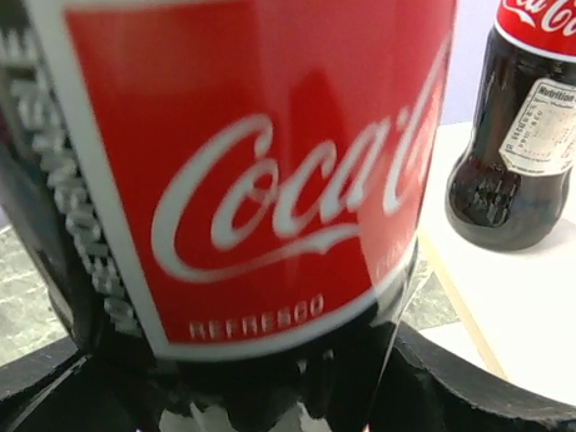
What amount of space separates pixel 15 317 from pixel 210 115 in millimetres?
729

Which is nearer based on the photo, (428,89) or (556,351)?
(428,89)

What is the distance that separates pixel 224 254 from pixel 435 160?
28.5 cm

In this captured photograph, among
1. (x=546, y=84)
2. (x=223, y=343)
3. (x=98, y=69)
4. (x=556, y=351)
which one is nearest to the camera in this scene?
(x=98, y=69)

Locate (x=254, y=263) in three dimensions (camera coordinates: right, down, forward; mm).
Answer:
(-5, 7, 67)

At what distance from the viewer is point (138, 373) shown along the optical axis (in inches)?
3.12

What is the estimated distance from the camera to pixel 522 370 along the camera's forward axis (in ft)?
0.727

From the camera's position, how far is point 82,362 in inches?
3.61

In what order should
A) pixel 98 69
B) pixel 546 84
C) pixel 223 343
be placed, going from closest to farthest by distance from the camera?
pixel 98 69, pixel 223 343, pixel 546 84

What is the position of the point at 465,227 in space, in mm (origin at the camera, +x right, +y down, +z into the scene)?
(98, 6, 275)

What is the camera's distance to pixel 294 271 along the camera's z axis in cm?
6.9

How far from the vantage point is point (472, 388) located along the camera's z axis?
0.078 m

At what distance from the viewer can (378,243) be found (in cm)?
7.5

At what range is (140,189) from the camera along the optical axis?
0.058 meters

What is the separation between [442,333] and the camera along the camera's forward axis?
0.557 metres

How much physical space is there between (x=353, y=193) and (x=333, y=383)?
39mm

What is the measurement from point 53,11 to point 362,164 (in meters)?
0.039

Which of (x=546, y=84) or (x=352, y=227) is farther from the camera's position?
(x=546, y=84)

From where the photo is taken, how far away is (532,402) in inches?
2.79

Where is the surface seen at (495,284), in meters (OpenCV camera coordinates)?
(0.107, 0.036, 0.255)

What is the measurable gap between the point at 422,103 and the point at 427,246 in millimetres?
229

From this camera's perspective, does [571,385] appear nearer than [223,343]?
No
